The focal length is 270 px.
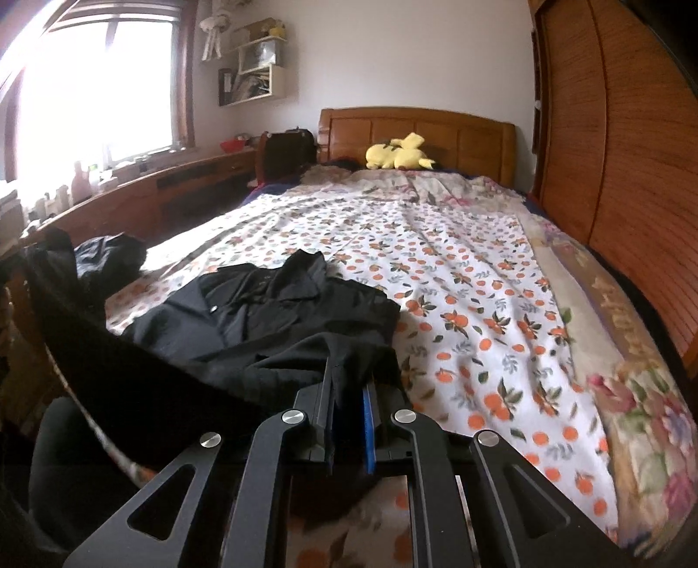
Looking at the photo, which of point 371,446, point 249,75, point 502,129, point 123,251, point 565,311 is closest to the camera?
point 371,446

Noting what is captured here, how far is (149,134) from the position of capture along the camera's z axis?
1.29 metres

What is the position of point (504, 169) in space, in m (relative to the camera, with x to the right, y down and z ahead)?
(1.092, -0.894, 1.499)

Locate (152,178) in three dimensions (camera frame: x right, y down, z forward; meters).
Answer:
(-1.060, -0.641, 1.051)

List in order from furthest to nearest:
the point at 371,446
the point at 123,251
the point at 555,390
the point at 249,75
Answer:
the point at 249,75 → the point at 123,251 → the point at 555,390 → the point at 371,446

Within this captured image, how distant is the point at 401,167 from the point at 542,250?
122.1cm

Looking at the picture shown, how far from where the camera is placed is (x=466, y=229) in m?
0.80

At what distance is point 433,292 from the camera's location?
482mm

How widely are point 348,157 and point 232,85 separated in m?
1.29

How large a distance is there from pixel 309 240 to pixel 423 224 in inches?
15.05

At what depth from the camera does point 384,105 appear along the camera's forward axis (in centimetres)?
163.8

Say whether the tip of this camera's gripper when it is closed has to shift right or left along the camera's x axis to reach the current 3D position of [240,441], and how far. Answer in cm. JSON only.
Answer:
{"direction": "left", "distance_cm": 3.3}

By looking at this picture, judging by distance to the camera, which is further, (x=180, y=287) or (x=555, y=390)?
(x=180, y=287)

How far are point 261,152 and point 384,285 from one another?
119.1 centimetres

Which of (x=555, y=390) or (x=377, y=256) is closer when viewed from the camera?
(x=555, y=390)

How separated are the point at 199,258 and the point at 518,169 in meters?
2.09

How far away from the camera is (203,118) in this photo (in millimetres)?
1609

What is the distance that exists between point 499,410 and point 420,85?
210.0 centimetres

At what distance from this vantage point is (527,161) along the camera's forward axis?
148.9cm

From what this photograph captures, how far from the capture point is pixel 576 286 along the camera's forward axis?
0.43 meters

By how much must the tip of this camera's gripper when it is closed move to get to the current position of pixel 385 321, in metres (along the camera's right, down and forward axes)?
(0.052, -0.002, 0.257)

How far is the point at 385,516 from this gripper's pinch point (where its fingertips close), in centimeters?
14.9

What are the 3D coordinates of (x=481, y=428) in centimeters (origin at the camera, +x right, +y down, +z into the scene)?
(14.2, 14.0, 23.7)

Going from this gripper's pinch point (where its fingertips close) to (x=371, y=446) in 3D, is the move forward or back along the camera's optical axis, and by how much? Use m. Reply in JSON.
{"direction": "back", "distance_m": 0.061}

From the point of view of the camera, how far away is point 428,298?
46.8 cm

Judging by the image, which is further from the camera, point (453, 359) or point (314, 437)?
point (453, 359)

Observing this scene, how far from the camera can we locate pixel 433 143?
159.5cm
